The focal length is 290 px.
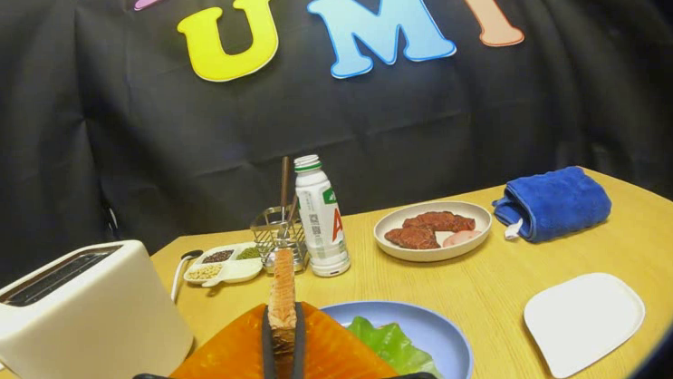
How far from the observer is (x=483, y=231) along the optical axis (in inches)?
15.94

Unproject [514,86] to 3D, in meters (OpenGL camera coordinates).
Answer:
(0.538, 0.325, -0.673)

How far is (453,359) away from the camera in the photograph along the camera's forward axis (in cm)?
19.8

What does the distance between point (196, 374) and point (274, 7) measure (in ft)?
2.980

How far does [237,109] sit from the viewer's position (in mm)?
733

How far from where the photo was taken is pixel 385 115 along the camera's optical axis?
28.27 inches

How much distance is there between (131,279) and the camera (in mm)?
199

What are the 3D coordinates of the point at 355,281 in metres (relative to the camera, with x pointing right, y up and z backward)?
(0.032, -0.151, -0.403)

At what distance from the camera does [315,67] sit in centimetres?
70.6

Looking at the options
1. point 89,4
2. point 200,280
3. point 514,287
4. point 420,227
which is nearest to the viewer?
point 514,287

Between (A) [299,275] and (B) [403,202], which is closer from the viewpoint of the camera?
(A) [299,275]

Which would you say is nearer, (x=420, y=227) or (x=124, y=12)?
(x=420, y=227)

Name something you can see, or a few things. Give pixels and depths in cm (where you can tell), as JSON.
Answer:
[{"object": "blue plate", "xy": [449, 345], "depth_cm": 21.7}, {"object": "wire holder", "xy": [273, 232]}, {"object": "folded blue towel", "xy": [553, 203]}, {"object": "small condiment dish", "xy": [223, 264], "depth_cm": 47.2}, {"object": "white toaster", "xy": [82, 323], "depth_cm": 12.0}, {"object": "white bottle", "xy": [322, 228], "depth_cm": 41.2}]

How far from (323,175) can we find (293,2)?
646 mm

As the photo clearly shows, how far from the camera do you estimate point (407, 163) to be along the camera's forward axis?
739 mm

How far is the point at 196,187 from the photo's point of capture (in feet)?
2.499

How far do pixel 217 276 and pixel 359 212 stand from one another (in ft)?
1.414

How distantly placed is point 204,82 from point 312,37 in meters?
0.339
